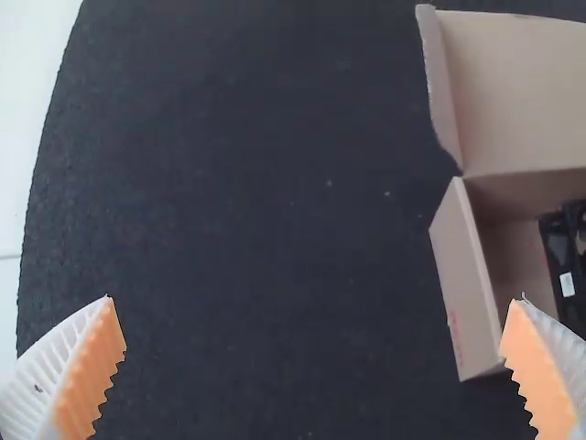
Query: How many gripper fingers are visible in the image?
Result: Two fingers
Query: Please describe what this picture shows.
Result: An open cardboard box containing a black item sits on a dark surface, with two white and orange gripper fingers visible at the lower edges of the view.
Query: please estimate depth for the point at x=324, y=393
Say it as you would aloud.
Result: thirty-five centimetres
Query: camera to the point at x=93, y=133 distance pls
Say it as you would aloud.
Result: forty-four centimetres
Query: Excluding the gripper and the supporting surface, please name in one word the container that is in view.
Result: Box
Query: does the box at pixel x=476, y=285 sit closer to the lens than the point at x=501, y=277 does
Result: yes
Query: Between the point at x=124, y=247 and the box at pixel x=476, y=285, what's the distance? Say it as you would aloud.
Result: twenty-eight centimetres
